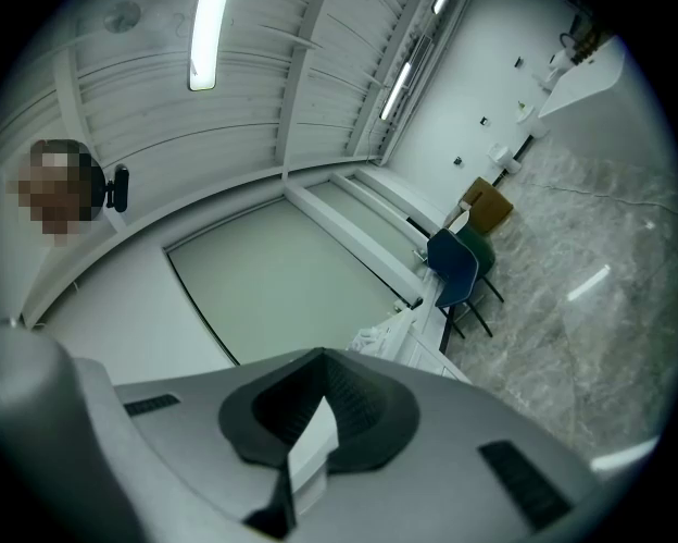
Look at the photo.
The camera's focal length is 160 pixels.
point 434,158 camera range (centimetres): 298
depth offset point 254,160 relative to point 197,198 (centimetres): 41
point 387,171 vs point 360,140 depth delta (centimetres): 101
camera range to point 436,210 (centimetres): 310
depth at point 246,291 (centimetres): 119
